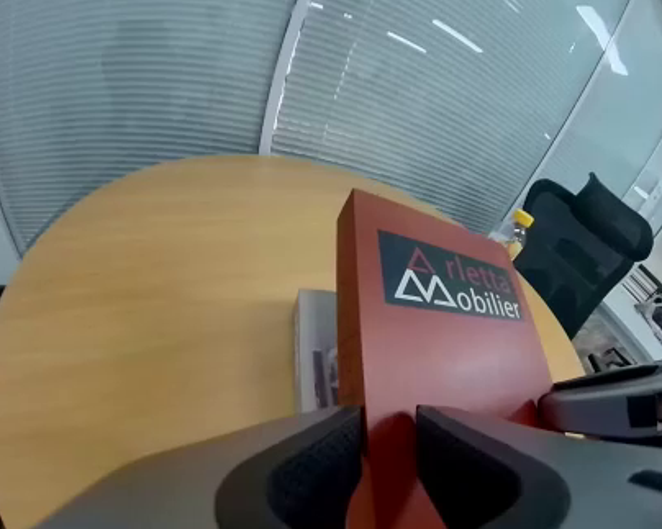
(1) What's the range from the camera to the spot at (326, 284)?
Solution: approximately 33.9 cm
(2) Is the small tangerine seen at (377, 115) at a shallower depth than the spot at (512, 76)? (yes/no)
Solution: no small tangerine in this image
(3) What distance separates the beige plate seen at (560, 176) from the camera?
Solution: not in frame
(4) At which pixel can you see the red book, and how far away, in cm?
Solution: (415, 357), 11.1 cm
